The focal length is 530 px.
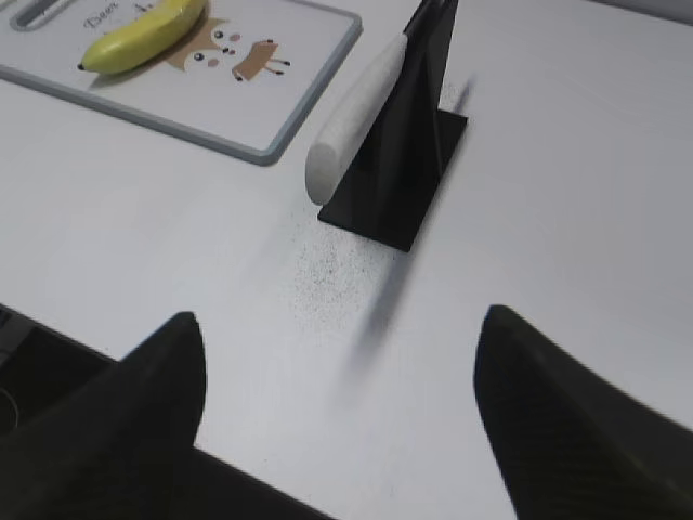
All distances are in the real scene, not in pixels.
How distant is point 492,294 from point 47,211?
354mm

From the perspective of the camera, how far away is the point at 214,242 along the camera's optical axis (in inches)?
16.32

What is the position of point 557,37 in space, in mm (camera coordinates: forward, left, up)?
(557, -216, 210)

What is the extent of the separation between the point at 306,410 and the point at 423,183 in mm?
206

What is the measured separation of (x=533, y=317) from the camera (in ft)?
1.246

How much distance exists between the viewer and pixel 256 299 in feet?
1.269

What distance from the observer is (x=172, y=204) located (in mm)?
434

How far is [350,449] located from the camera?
0.330 m

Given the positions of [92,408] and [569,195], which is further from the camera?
[569,195]

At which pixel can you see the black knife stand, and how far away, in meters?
(403, 140), 0.390 meters

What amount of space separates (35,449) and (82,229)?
0.390 m

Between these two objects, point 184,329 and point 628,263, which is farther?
point 628,263

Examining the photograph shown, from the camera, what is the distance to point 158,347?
9.8 cm

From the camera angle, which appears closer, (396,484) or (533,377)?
(533,377)

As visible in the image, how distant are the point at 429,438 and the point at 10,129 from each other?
1.449ft

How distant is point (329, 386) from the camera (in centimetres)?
35.1

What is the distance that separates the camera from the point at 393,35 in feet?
1.832

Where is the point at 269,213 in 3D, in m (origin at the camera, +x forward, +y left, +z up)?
(0.430, 0.065, 0.021)
